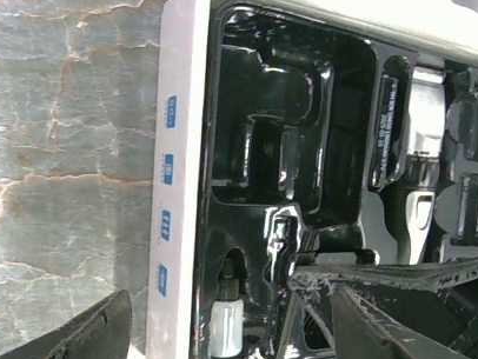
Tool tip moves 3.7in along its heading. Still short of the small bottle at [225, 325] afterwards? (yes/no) no
